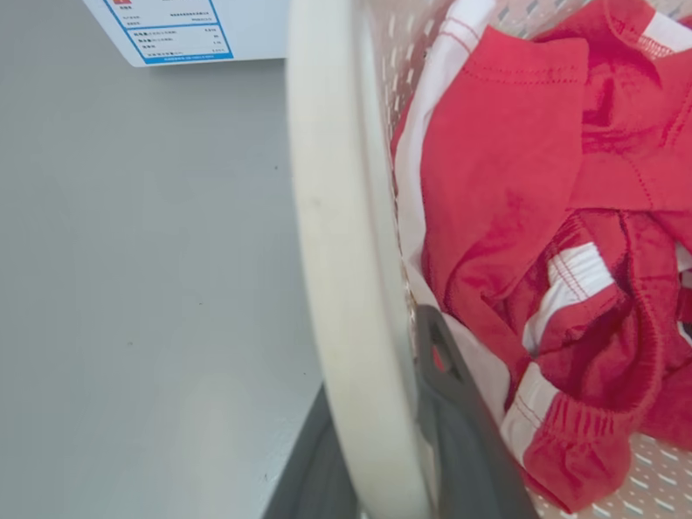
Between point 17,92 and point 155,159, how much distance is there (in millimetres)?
76

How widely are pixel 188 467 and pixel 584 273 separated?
17.6 centimetres

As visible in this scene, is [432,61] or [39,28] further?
[39,28]

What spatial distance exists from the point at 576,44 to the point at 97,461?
247mm

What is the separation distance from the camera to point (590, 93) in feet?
0.531

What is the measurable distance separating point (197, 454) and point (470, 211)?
0.481 ft

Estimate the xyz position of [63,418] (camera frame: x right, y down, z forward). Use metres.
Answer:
(-0.113, 0.065, 0.185)

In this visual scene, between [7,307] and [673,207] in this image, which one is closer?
[673,207]

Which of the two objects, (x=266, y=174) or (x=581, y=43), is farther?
(x=266, y=174)

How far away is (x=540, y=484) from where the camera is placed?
141 millimetres

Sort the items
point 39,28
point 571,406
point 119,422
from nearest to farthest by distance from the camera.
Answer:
point 571,406 < point 119,422 < point 39,28

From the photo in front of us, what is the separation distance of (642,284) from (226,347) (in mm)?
171

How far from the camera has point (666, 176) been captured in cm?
15.6

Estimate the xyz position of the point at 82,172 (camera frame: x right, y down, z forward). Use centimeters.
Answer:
(-11.4, -3.7, 20.8)

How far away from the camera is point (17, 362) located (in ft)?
0.624

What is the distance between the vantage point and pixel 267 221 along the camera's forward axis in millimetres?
200

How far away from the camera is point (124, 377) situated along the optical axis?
18.8 centimetres

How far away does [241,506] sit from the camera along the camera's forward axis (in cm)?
18.0

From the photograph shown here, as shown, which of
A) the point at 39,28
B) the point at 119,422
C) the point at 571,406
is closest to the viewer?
the point at 571,406

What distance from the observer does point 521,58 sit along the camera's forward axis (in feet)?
0.527

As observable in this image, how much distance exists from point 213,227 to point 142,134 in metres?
0.055

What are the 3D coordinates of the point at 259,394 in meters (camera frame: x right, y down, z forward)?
(-0.036, 0.057, 0.187)

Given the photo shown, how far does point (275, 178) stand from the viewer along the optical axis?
8.08 inches
